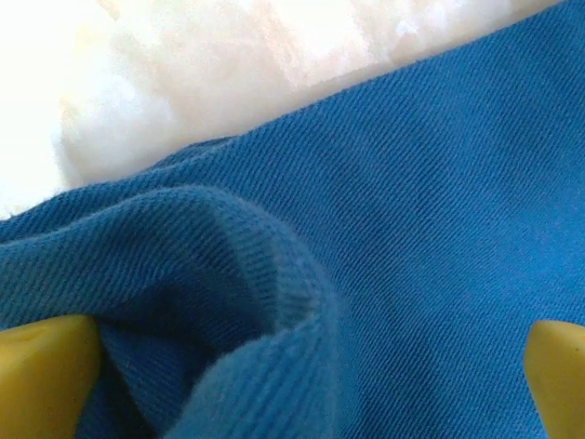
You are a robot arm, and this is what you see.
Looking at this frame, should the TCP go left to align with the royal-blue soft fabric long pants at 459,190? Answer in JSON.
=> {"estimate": false}
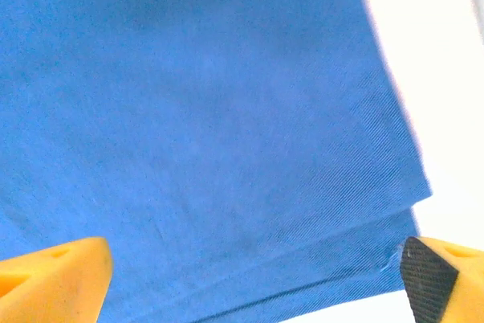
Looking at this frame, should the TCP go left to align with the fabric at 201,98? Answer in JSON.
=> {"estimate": true}
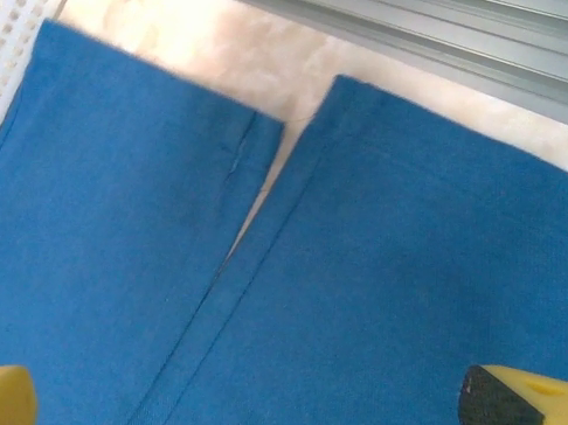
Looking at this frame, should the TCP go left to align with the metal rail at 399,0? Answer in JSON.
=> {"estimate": false}
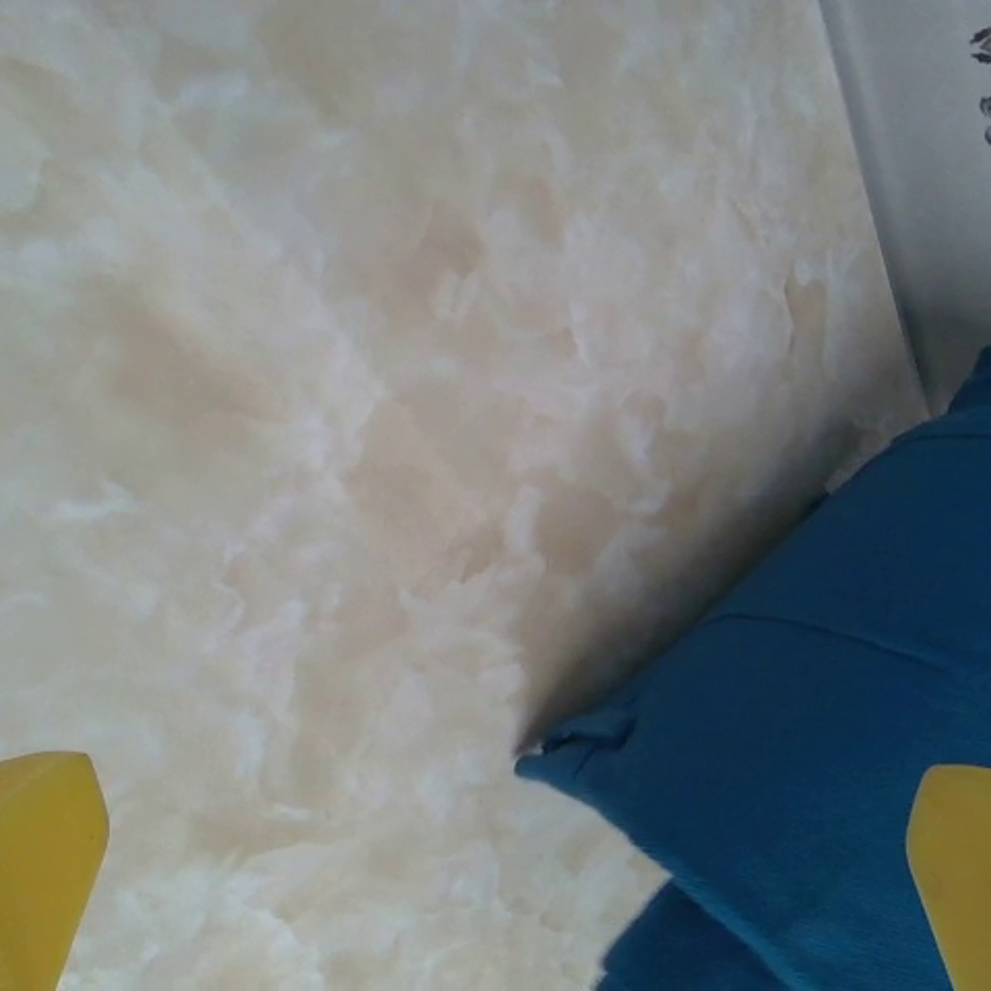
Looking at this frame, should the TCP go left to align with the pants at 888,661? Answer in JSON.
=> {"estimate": false}
